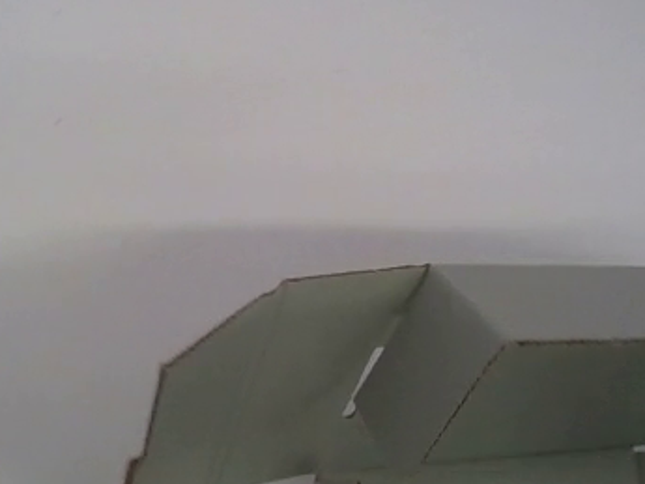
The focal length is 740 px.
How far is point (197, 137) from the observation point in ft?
1.161

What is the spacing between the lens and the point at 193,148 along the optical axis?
0.349 m

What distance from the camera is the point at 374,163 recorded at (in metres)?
0.390

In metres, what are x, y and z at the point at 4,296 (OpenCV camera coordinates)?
(-0.123, 0.021, 0.271)

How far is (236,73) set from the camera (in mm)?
390

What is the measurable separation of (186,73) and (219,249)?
10.8 cm

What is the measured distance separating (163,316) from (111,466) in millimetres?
65

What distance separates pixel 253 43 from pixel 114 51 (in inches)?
3.15

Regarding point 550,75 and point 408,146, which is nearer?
point 408,146

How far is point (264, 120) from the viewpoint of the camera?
0.378 meters

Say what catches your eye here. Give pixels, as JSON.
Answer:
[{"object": "paper box", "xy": [485, 374]}]

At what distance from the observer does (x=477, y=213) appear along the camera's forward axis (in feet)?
1.307

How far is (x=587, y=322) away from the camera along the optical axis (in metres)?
0.192

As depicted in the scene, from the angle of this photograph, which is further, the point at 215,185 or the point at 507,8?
the point at 507,8

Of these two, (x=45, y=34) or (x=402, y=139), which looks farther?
(x=402, y=139)

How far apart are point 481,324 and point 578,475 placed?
155 mm

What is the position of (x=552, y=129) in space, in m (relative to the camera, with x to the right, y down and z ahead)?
(0.138, -0.068, 0.466)

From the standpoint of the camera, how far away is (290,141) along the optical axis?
14.84 inches
